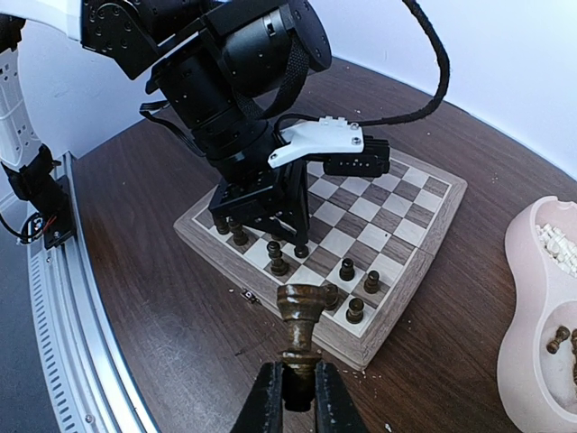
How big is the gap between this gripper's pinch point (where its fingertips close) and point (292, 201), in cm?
16.4

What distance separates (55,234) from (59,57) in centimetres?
39.4

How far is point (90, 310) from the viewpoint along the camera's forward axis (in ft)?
1.078

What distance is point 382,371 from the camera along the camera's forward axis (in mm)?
262

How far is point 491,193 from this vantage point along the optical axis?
0.389 meters

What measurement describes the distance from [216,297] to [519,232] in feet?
1.233

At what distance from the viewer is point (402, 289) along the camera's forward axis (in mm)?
291

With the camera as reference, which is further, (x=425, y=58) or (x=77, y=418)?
(x=425, y=58)

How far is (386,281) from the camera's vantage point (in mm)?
298

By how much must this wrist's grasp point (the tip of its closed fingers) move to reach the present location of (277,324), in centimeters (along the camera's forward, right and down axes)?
(21.5, -1.8, 6.2)

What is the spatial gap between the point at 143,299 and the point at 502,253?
454 mm

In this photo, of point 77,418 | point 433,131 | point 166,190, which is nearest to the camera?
point 77,418

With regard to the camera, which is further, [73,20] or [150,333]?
[150,333]

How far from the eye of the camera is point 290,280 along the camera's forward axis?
1.024 feet

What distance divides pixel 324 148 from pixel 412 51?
532 millimetres

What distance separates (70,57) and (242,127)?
0.590 metres

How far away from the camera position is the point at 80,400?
25.0cm

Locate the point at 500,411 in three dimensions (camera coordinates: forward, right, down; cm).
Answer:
(21.0, 20.6, 19.7)

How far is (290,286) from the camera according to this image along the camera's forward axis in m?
0.101

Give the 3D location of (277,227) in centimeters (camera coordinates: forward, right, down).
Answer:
(28.5, -1.5, 1.3)

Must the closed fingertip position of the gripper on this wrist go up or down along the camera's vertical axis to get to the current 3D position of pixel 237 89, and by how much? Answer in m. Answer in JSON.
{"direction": "up", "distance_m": 0.136}

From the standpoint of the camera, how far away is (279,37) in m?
0.156

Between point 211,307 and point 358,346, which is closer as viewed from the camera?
point 358,346

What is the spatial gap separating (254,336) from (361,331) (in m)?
0.110

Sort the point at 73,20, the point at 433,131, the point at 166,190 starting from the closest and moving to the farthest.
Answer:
1. the point at 73,20
2. the point at 166,190
3. the point at 433,131

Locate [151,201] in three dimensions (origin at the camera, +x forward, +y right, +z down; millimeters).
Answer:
(447, -222, -19)

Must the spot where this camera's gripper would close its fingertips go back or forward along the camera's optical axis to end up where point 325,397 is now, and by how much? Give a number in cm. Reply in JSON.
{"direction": "back", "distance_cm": 2.2}
